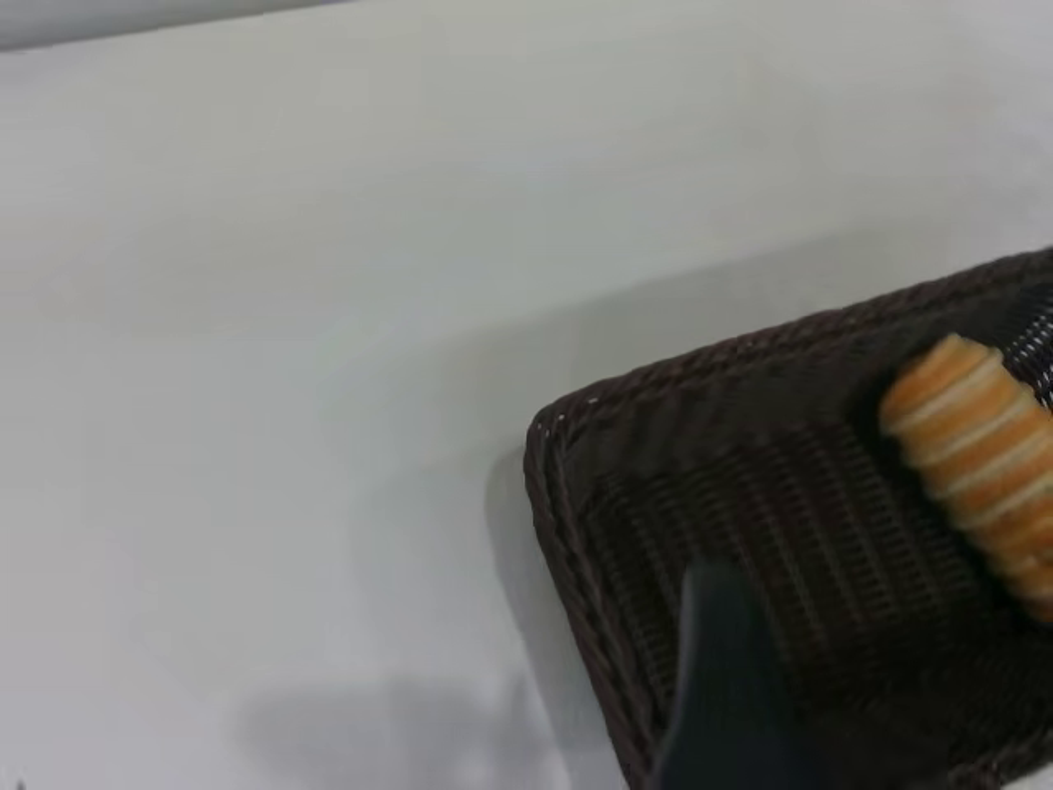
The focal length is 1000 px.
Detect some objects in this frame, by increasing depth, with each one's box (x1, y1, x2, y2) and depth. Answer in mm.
golden brown bread: [879, 336, 1053, 624]; 468 mm
dark brown woven basket: [525, 252, 1053, 788]; 484 mm

